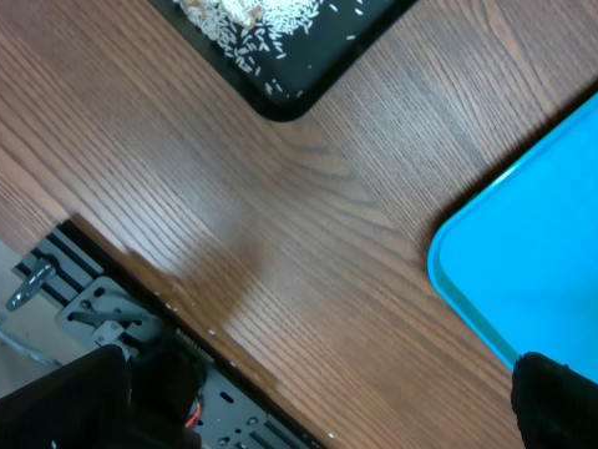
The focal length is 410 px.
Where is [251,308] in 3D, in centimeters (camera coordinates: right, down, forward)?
(-4.4, 7.8, 37.6)

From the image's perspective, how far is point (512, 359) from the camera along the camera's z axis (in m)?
0.375

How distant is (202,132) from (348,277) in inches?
6.85

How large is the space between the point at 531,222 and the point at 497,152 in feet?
0.229

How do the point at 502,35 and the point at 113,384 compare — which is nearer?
the point at 113,384

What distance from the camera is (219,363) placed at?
39.6cm

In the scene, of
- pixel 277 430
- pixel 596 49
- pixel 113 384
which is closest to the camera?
pixel 113 384

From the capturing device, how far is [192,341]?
366 millimetres

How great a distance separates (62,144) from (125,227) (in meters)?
0.081

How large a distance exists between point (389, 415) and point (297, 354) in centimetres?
12.2

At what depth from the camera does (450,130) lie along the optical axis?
1.036ft

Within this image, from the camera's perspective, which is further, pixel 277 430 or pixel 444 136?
pixel 277 430

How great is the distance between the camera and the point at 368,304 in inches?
14.59

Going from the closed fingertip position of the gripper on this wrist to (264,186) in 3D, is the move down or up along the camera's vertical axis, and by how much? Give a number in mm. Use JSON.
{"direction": "up", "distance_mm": 65}

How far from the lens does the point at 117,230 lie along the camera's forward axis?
35.6cm

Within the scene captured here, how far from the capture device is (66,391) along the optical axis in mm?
76

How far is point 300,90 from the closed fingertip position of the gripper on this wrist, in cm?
25.1

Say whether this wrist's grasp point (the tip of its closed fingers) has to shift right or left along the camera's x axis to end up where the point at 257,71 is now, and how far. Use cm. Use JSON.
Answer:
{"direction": "left", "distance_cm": 3.6}

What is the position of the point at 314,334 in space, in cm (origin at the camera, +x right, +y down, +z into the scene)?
(1.5, 10.5, 38.3)

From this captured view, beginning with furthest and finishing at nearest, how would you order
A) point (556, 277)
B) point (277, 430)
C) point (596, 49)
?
1. point (277, 430)
2. point (556, 277)
3. point (596, 49)

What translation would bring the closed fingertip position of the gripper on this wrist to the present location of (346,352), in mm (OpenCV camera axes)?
(42, 89, 294)

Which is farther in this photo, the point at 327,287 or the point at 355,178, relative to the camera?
the point at 327,287

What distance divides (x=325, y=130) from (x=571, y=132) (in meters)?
0.197

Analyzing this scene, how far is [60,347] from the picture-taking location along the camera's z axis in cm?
140.9

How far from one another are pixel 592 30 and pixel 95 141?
39.2 centimetres

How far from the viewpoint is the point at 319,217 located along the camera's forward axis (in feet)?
1.131

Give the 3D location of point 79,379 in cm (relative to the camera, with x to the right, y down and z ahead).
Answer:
(-4.2, 3.0, 8.0)
